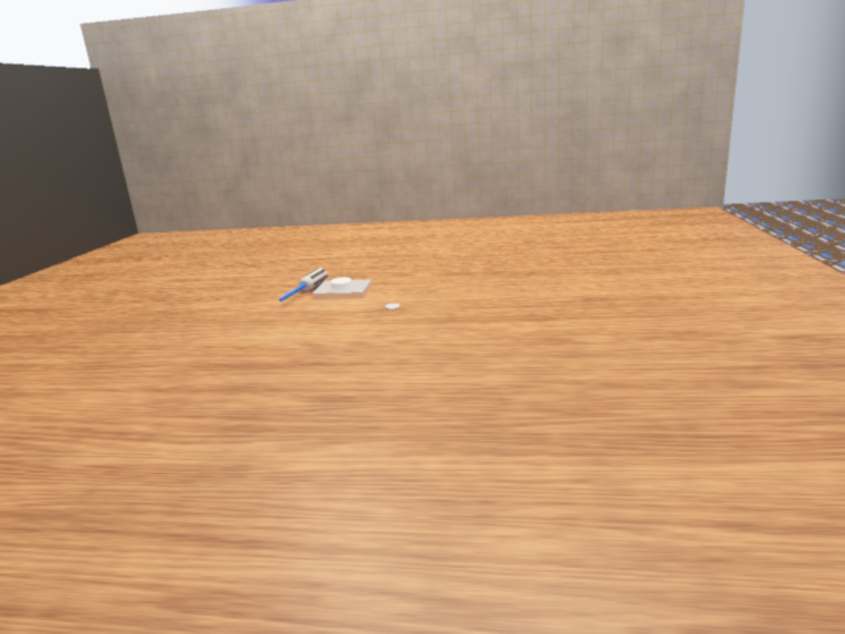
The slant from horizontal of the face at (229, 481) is 0 degrees.
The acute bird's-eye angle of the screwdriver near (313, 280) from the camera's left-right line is 72 degrees.
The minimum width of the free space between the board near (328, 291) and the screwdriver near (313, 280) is 0.7 cm.
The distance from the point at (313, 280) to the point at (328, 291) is 5.1 cm.
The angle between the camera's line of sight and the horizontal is 20 degrees.
